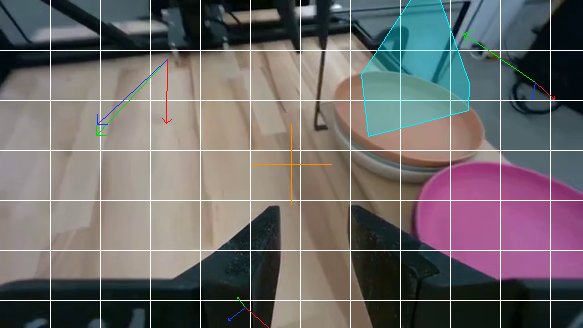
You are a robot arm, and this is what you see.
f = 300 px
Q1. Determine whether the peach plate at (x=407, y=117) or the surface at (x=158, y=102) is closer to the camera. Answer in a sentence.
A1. The peach plate at (x=407, y=117) is closest.

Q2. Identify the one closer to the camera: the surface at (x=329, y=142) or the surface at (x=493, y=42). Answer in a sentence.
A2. The nearer one is the surface at (x=329, y=142).

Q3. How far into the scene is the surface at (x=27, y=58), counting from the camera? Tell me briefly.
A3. About 23.0 inches from the camera.

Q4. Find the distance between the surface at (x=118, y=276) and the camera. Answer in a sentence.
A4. I'd estimate 12.3 inches.

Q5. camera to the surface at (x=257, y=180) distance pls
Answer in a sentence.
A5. That's 16.0 inches.

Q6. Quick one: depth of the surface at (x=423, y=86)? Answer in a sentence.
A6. I'd estimate 16.8 inches.

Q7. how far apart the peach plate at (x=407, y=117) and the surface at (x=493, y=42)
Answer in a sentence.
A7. It comes to 106.4 inches.

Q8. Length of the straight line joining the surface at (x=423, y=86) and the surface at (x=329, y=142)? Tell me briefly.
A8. Close to 6.2 inches.

